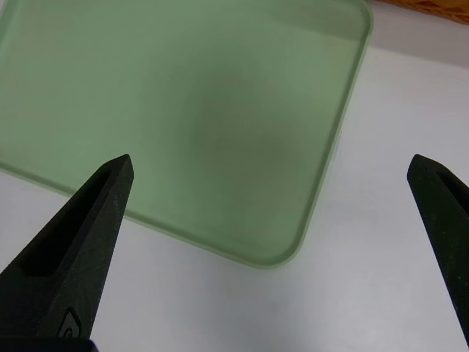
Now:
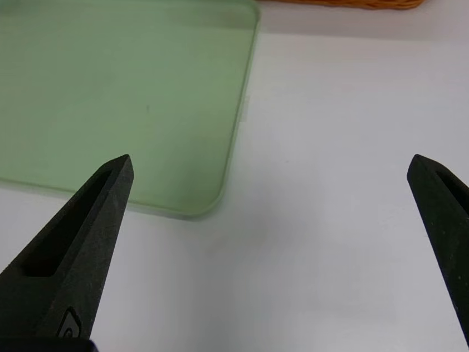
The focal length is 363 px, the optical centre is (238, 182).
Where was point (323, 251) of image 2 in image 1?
[404, 336]
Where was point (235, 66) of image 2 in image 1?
[330, 88]
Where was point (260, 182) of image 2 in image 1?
[343, 241]
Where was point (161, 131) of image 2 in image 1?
[234, 158]
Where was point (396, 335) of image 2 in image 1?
out of view
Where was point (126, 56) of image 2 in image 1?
[199, 52]
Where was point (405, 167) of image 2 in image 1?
out of view
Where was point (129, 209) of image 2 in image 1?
[190, 246]
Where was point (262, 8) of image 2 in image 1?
[373, 12]
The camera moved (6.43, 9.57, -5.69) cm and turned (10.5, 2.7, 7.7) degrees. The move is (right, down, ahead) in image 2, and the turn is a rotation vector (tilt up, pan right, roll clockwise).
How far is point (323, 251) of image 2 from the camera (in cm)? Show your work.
Same point in image 1: (404, 336)
Lens distortion: small
Without the rotation = (404, 336) rotated by (-10.5, -2.7, -7.7) degrees = (423, 392)
Parallax in y = 392 - 251 = 141 px
Pixels from centre = 392 - 182 = 210 px
Depth = (focal length · move down - pixels from centre · move ahead) / parallax = (363 · 9.57 - 210 · (-5.69)) / 141 = (3473.91 - (-1194.9)) / 141 = 4668.81 / 141 = 33.1 cm
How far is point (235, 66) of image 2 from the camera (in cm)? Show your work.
Same point in image 1: (330, 88)
Lens distortion: small
Without the rotation = (330, 88) rotated by (-10.5, -2.7, -7.7) degrees = (301, 147)
Parallax in y = 147 - 66 = 81 px
Pixels from centre = 147 - 182 = -35 px
Depth = (focal length · move down - pixels from centre · move ahead) / parallax = (363 · 9.57 - (-35) · (-5.69)) / 81 = (3473.91 - 199.15) / 81 = 3274.76 / 81 = 40.4 cm
